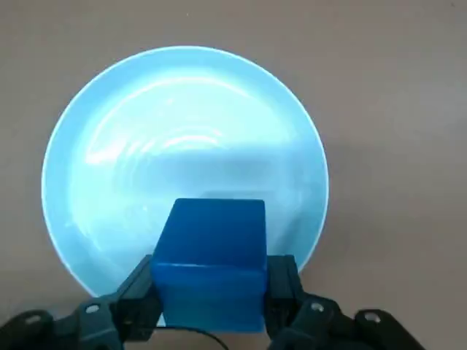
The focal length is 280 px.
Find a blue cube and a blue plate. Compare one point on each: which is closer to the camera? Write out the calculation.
Blue cube: at (211, 263), depth ≈ 11.0 cm
Blue plate: at (183, 139), depth ≈ 19.9 cm
Comparison: 11.0 < 19.9
Closer: blue cube
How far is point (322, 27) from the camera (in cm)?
20.8
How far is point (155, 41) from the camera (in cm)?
19.4
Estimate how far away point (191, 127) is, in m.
0.20
